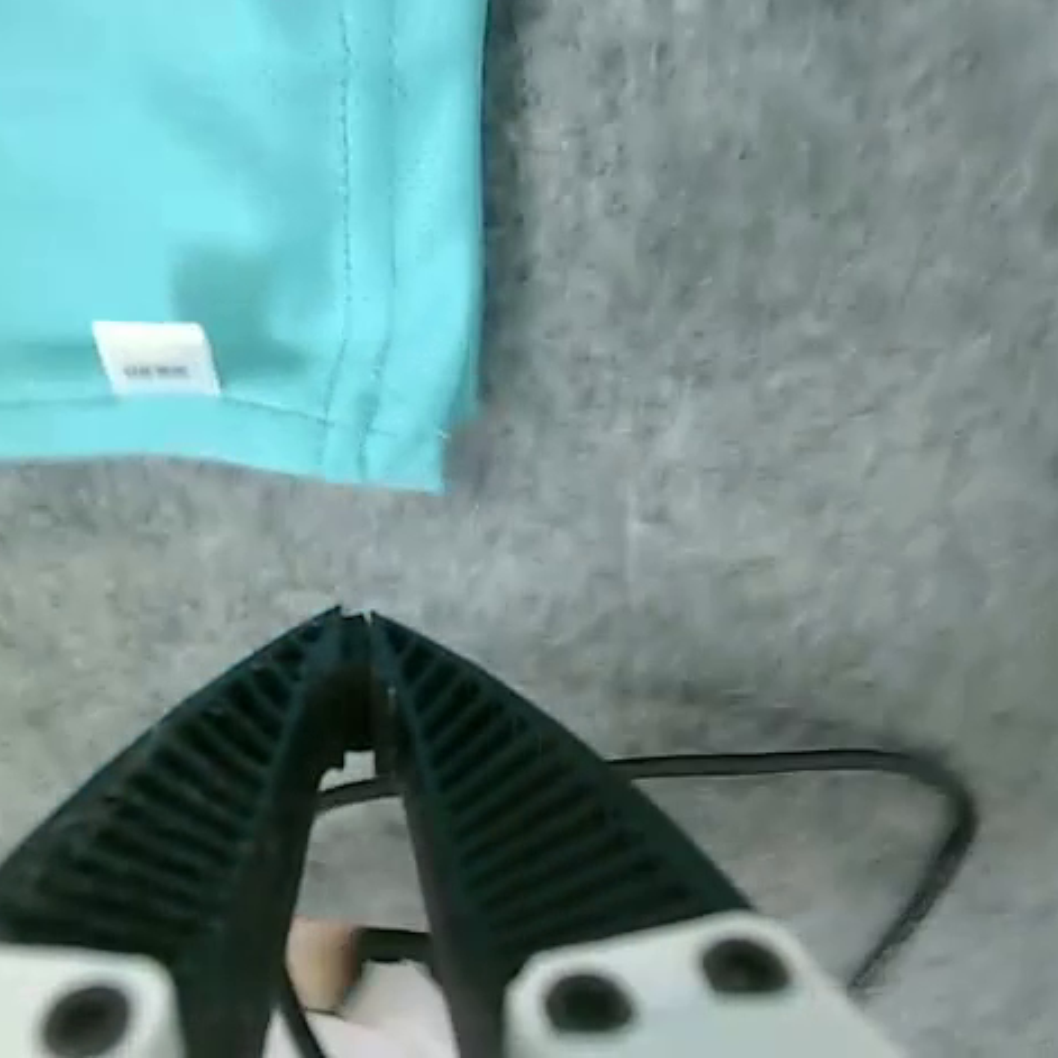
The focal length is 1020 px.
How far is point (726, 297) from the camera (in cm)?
15.7
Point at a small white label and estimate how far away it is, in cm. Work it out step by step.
Location: (153, 358)
Edge pixels: (102, 359), (212, 356)
Span in pixels = sqrt((212 - 102)^2 + (359 - 356)^2) = 110 px
True span ≈ 1.7 cm
Distance from the camera = focal length * true span / span in pixels = 1020 * 1.7 / 110 = 15.8 cm
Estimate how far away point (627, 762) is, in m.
0.191
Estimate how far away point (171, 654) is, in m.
0.187
